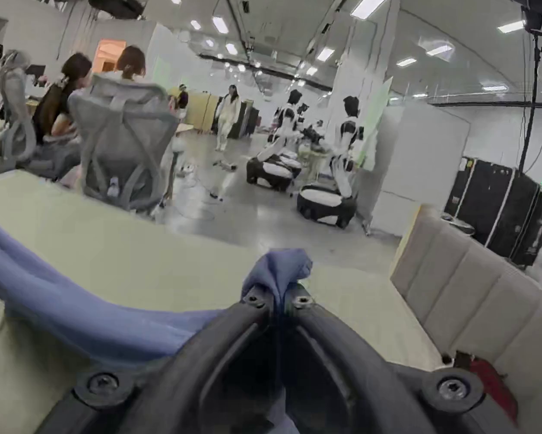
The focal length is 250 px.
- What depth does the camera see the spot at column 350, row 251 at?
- 2.38 m
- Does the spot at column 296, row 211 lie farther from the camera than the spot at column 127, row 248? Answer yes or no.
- Yes
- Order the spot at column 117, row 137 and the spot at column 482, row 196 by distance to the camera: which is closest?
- The spot at column 117, row 137
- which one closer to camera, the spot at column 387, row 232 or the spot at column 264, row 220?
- The spot at column 264, row 220
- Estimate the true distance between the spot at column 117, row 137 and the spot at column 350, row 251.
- 2.20 m
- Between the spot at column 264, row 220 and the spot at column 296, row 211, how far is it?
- 0.66 m
